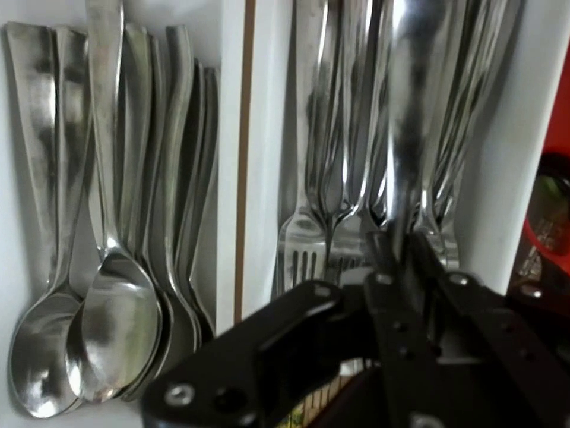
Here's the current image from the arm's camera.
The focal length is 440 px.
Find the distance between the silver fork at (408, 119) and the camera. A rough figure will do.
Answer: 21cm
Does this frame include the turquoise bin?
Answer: Nope
